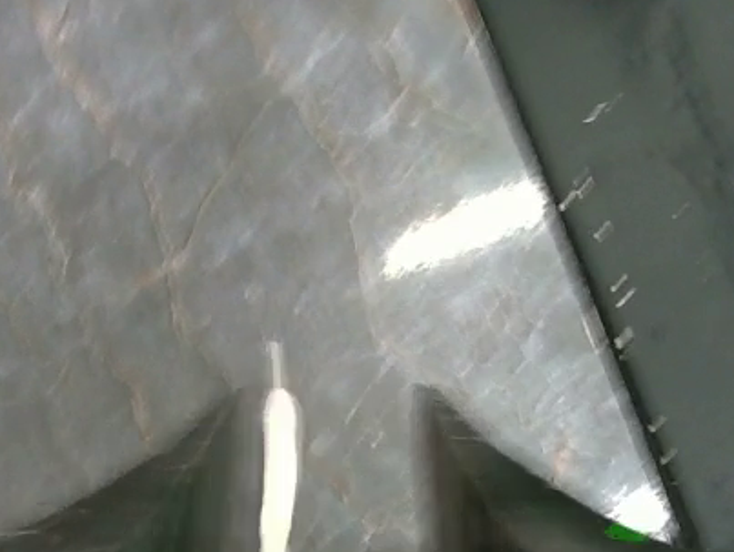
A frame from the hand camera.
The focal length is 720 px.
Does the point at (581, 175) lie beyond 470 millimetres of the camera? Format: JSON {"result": false}
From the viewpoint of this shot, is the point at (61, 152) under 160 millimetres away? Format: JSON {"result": false}
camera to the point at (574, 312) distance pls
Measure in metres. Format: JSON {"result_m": 0.261}
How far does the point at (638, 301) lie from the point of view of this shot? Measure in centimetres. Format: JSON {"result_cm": 26.0}
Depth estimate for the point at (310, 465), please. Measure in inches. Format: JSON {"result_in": 10.0}
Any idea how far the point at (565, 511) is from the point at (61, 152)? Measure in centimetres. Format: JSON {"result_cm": 24.7}
